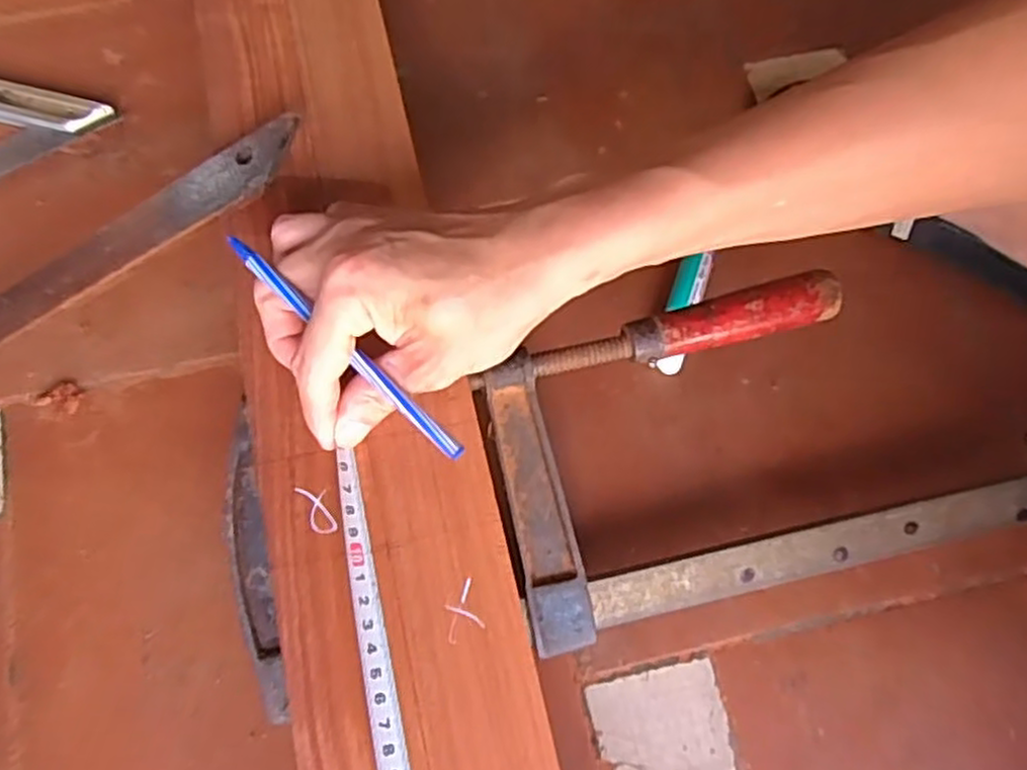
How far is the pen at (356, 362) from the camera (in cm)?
31.9
